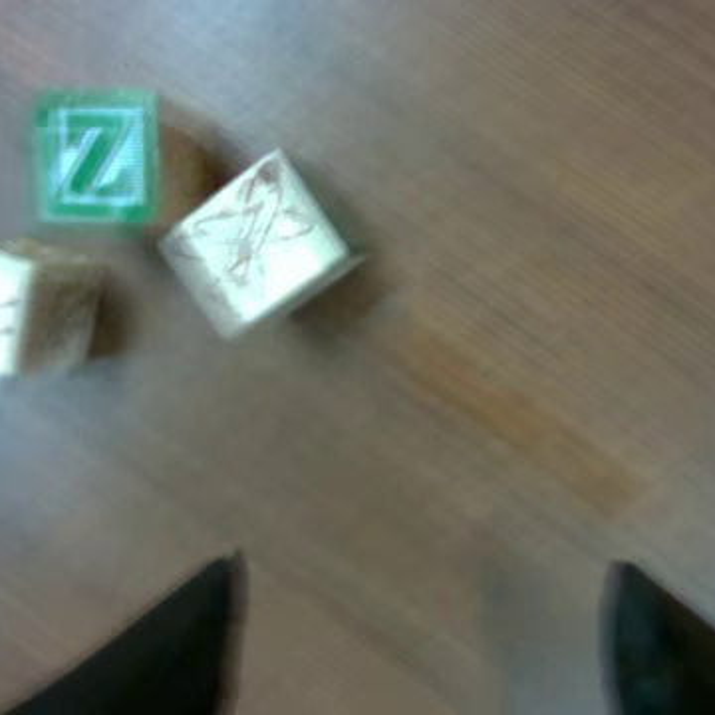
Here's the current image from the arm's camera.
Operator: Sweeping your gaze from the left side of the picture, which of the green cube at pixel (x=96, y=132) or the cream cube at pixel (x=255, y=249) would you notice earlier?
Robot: The green cube.
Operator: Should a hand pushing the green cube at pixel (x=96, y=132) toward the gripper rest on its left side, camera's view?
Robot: Yes.
